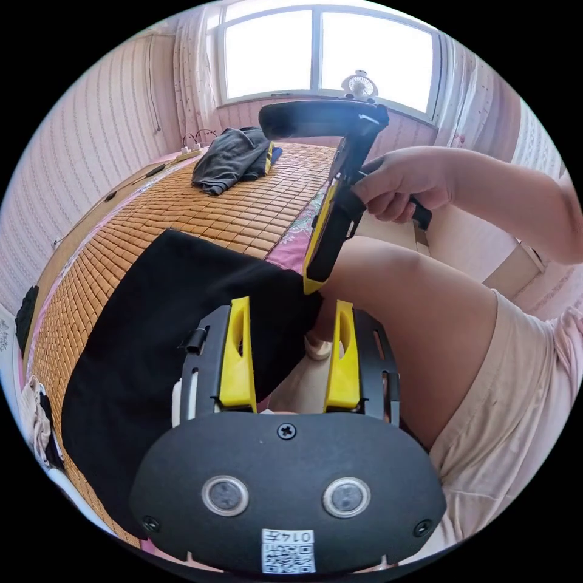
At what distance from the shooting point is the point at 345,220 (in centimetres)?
13.9

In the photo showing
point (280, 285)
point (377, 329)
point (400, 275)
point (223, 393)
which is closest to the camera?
point (223, 393)

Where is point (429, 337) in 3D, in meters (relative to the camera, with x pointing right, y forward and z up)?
(0.132, 0.133, -0.040)

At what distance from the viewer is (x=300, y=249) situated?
32.6 centimetres

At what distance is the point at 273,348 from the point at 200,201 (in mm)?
481

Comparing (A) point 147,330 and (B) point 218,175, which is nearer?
(A) point 147,330

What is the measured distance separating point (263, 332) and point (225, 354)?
0.13 meters

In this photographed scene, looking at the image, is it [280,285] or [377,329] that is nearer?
[377,329]

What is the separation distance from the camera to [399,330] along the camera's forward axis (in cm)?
15.9

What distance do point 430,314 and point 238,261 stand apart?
268 millimetres

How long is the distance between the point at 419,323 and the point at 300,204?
370 mm

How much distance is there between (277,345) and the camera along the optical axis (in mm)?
207

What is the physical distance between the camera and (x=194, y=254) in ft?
0.83

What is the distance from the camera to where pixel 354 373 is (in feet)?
0.23

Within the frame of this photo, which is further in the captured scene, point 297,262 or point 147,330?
point 297,262

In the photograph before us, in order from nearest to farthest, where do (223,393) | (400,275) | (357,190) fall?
(223,393) < (357,190) < (400,275)

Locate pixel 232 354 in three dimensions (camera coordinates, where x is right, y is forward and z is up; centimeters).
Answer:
(-3.0, 7.7, -2.8)

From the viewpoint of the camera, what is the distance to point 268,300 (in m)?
0.23

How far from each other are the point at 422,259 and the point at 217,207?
0.46 m

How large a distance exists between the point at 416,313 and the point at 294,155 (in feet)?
2.85

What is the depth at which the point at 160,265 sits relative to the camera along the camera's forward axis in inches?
9.25

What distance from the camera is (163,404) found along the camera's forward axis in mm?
139

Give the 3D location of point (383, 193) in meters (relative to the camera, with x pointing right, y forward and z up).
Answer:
(0.082, 0.128, 0.095)
